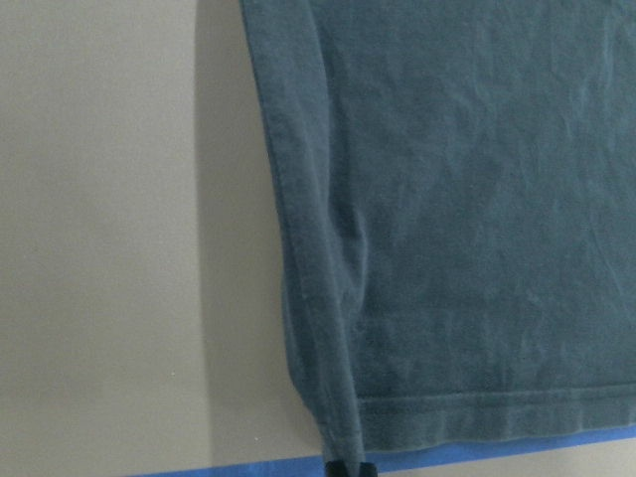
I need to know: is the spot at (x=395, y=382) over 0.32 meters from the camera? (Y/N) N
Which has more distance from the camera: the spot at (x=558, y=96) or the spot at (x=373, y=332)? As for the spot at (x=373, y=332) and the spot at (x=558, y=96), the farther away is the spot at (x=558, y=96).
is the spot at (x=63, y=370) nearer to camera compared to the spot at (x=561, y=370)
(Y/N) Y
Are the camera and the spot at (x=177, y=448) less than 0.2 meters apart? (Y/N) Y
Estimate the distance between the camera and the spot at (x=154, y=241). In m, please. From the viewpoint of this photo, the spot at (x=154, y=241) is 0.180 meters away.
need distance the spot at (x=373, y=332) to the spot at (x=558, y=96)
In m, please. The spot at (x=558, y=96) lies at a distance from the spot at (x=373, y=332) of about 0.172 meters.
